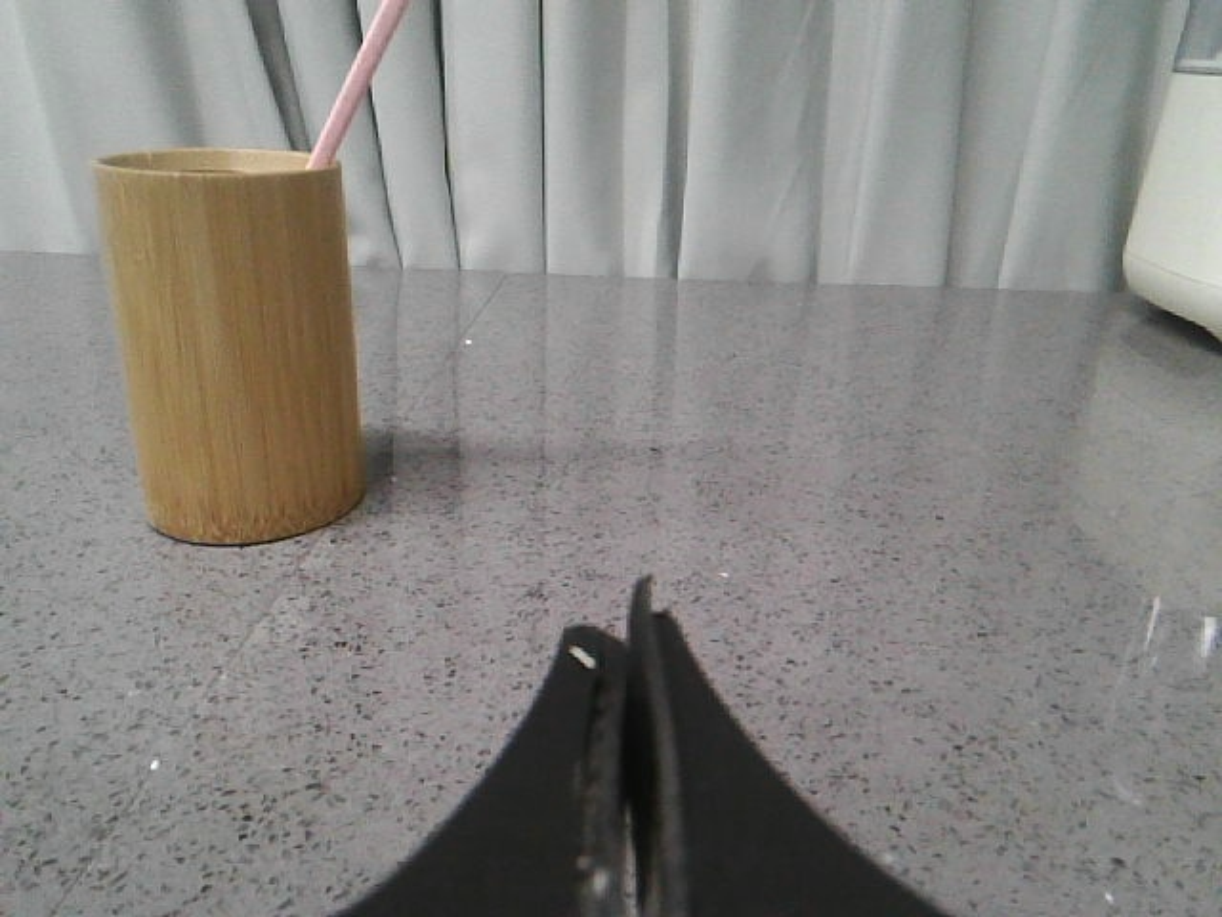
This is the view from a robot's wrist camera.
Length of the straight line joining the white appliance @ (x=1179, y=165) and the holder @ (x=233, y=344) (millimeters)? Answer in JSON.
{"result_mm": 590}
